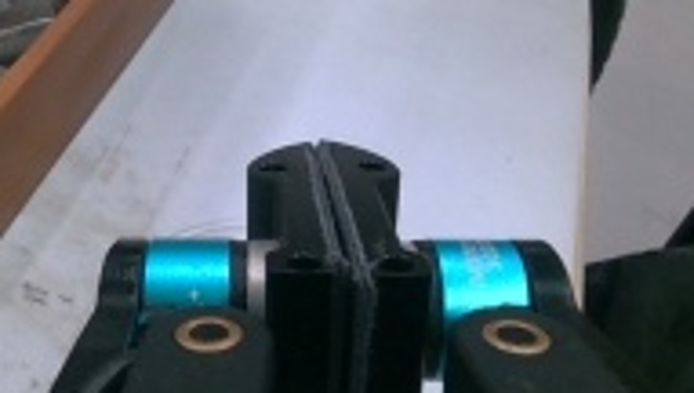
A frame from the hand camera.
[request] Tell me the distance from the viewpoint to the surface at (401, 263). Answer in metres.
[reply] 0.092 metres
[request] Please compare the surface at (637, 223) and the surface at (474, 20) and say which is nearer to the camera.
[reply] The surface at (474, 20)
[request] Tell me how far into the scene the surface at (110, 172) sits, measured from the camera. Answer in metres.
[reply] 0.263 metres
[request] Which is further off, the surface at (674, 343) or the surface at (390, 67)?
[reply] The surface at (674, 343)
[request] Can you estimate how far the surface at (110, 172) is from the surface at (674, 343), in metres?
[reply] 0.296 metres
